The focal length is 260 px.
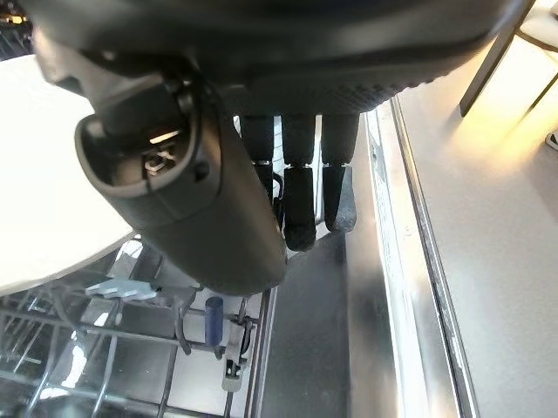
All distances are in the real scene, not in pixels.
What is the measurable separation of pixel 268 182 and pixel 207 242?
0.06 m

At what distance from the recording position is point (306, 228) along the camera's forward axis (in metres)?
0.12

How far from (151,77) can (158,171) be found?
0.02m

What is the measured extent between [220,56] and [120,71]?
0.02 m

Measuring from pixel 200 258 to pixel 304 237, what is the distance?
0.06 m

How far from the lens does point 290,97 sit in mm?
58

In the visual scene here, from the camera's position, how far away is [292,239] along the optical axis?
0.12 m

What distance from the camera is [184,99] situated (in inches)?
1.86

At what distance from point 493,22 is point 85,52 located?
0.221ft

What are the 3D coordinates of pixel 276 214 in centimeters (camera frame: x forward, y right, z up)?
(11.2, -0.1, 0.1)

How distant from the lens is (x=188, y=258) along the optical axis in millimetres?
68

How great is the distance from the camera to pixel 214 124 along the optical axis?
52 millimetres

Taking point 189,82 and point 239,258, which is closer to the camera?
point 189,82

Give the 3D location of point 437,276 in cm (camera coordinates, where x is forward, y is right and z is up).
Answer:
(17.7, 10.6, -3.9)

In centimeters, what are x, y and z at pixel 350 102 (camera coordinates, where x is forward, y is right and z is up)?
(6.1, 1.7, 2.7)

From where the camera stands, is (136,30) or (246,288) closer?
(136,30)

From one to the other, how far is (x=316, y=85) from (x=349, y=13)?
15mm

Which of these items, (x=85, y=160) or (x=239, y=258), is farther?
(x=239, y=258)

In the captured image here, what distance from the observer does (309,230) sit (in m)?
0.12

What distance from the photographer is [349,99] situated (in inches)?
2.38

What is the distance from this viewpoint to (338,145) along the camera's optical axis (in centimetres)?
11.5
